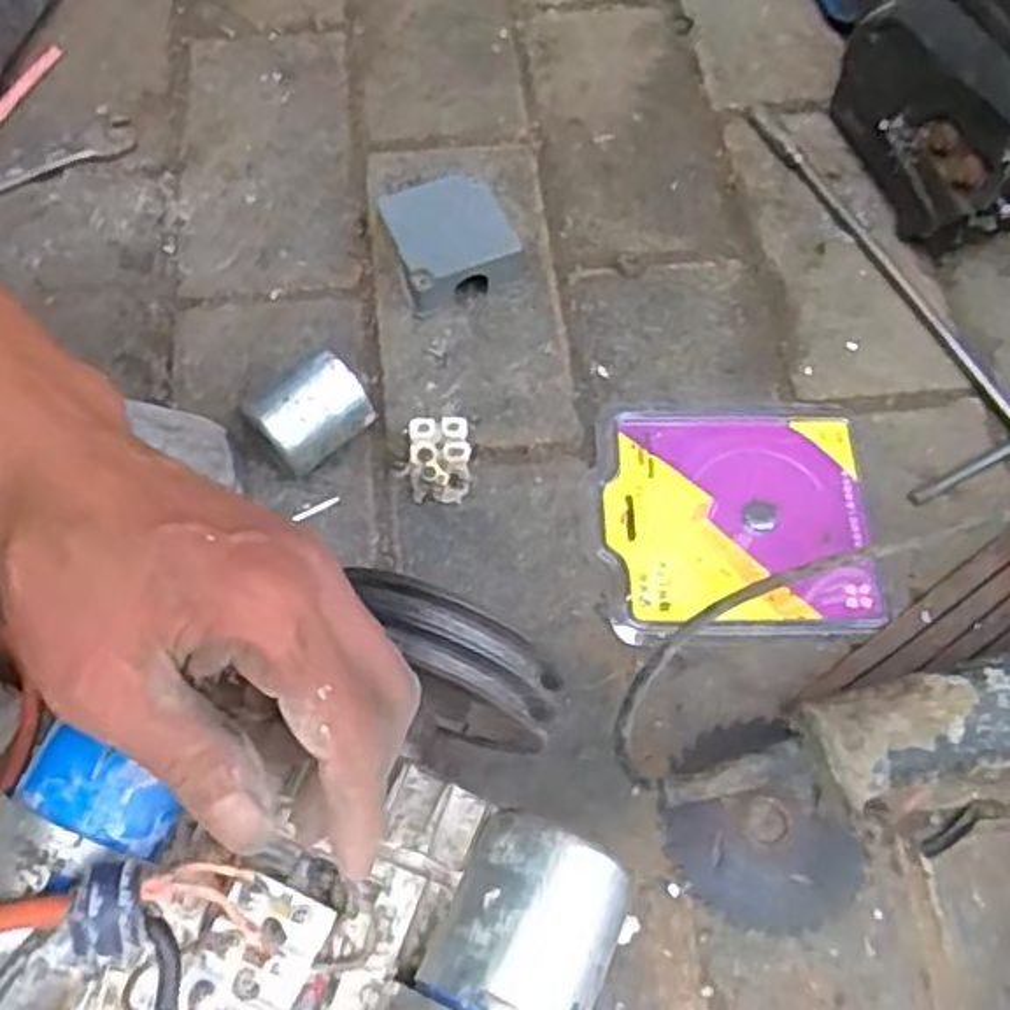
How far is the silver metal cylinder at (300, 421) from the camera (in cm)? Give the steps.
Opposite edges: (264, 446), (357, 375)
True span ≈ 6.5 cm
Apparent span = √((357 - 264)² + (446 - 375)²) = 117 px
Focal length ≈ 1000 px
Distance from the camera = focal length × true span / apparent span = 1000 × 6.5 / 117 = 55.6 cm
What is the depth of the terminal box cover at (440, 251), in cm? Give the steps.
Opposite edges: (398, 258), (508, 214)
True span ≈ 7.3 cm
Apparent span = √((508 - 398)² + (258 - 214)²) = 118 px
Distance from the camera = focal length × true span / apparent span = 1000 × 7.3 / 118 = 61.9 cm
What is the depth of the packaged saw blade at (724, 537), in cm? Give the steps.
Opposite edges: (600, 527), (868, 527)
True span ≈ 15.1 cm
Apparent span = 868 - 600 = 268 px
Distance from the camera = focal length × true span / apparent span = 1000 × 15.1 / 268 = 56.3 cm
